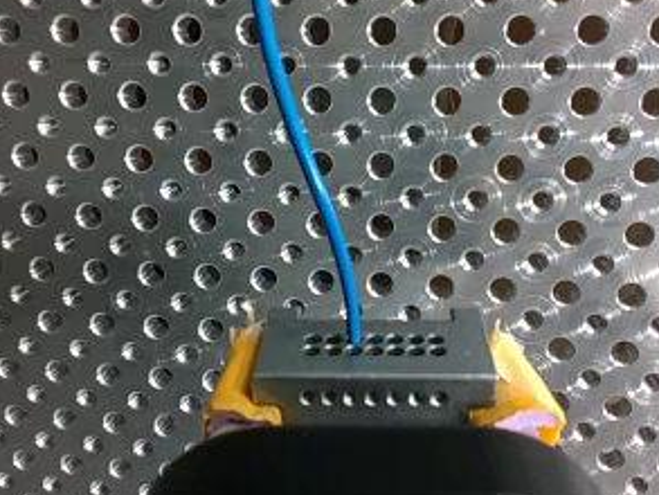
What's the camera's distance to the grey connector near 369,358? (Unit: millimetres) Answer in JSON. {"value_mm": 115}
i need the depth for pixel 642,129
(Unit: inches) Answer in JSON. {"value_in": 7.8}
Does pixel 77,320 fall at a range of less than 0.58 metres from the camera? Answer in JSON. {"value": true}
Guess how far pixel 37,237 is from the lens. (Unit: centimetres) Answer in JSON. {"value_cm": 24.3}
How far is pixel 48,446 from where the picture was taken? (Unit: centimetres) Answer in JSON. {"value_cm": 27.0}
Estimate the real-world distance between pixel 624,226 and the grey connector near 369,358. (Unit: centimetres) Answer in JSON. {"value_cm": 12.7}
